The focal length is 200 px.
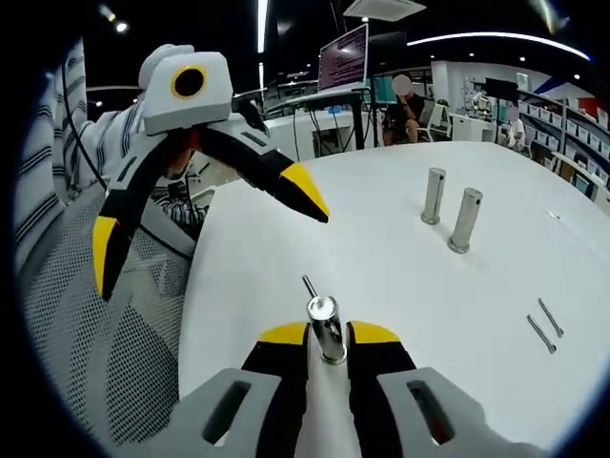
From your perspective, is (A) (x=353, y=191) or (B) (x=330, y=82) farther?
(B) (x=330, y=82)

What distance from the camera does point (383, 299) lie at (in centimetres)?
14.8

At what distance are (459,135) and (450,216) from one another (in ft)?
10.990

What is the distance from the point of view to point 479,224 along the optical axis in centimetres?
19.8

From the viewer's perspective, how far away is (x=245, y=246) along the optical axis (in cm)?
22.9

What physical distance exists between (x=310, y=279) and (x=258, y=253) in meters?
0.072

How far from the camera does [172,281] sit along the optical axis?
188 mm

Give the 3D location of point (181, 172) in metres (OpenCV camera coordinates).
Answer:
(-0.146, -0.065, 0.172)

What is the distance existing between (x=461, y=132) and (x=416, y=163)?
313.2cm

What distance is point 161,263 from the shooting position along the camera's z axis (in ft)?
0.606

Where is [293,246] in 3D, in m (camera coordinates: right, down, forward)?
(-0.027, 0.014, 0.217)

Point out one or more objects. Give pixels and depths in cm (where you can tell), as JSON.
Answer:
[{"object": "metal pin", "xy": [327, 321], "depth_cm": 8.0}, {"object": "thin cotter pin", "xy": [307, 285]}]

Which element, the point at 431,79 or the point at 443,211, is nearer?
the point at 443,211

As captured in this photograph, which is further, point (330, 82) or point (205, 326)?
point (330, 82)

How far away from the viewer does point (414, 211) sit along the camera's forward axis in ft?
0.788

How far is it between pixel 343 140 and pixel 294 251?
81.10 inches

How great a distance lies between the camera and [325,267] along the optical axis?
0.608 ft

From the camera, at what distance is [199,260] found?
0.721 feet
